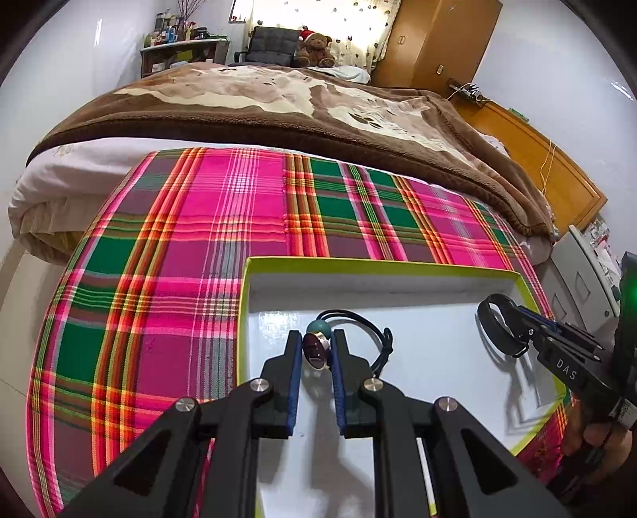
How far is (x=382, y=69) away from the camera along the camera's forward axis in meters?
1.630

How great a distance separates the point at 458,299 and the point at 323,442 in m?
0.165

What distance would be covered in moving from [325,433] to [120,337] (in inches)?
5.22

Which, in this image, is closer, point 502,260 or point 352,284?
point 352,284

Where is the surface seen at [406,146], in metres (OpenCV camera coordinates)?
(0.244, -0.340, 0.558)

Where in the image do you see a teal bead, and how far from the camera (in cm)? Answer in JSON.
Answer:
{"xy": [319, 327], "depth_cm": 13.4}

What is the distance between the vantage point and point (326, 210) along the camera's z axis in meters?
0.226

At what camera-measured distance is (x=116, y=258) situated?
13.9cm

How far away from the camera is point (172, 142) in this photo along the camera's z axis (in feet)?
1.061

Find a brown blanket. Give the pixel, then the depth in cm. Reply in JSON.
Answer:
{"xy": [278, 104], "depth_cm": 57.4}

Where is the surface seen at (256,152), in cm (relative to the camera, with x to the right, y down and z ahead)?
(-6.9, -14.5, 26.1)

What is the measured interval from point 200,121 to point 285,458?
0.463 metres

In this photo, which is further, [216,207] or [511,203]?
[511,203]

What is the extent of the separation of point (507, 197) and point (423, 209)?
0.475 metres

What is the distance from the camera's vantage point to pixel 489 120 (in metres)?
1.113

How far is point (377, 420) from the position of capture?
0.199ft

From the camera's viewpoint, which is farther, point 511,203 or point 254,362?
point 511,203

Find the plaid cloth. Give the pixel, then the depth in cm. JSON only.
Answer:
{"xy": [238, 207], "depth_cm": 20.1}

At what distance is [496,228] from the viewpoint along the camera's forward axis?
0.317 metres

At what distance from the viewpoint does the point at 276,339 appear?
13.9 centimetres
